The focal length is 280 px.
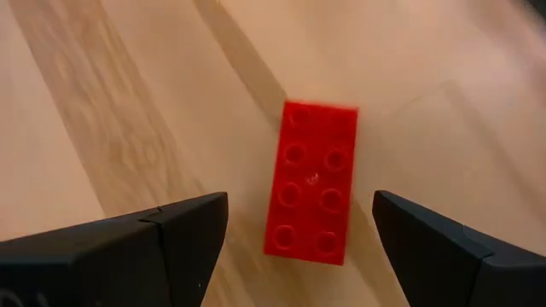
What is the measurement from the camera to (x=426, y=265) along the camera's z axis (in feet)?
0.245

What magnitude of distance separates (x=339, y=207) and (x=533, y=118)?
0.376 ft

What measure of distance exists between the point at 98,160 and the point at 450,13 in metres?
0.207

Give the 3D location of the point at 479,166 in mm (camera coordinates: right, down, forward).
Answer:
(101, 5, 135)

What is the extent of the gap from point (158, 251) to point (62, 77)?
0.146 meters

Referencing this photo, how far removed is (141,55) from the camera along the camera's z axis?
0.154 m

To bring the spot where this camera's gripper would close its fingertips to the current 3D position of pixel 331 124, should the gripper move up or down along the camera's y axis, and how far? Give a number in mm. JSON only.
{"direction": "up", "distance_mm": 33}

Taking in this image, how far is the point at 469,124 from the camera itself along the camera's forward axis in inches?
5.50

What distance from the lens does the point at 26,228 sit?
13.8cm

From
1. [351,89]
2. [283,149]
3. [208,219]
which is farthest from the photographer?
[351,89]

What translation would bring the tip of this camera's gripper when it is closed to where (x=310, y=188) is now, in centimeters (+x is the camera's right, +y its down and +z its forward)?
(0.5, -0.6, 0.7)

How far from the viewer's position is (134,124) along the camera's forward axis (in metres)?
0.146

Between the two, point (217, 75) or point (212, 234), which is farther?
point (217, 75)

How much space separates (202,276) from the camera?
8.0cm

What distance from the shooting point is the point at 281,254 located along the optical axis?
0.113 meters

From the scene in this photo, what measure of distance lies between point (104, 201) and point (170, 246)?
9.6 centimetres

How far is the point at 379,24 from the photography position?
15.2 cm

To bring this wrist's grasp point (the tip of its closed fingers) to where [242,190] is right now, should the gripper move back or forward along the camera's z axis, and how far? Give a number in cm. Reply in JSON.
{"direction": "forward", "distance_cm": 2.8}

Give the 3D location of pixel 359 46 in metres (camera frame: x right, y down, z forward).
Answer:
(0.046, -0.060, 0.150)

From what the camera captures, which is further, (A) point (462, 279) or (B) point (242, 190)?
(B) point (242, 190)

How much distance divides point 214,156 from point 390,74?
102 mm

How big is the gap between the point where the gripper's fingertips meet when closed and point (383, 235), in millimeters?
32

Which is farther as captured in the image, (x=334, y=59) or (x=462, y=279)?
(x=334, y=59)

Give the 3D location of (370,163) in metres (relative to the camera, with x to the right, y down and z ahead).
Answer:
(0.047, 0.004, 0.138)

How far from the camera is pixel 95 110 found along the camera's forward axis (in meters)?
0.149

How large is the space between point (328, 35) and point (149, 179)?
4.83 inches

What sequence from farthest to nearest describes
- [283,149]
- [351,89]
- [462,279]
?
[351,89] > [283,149] > [462,279]
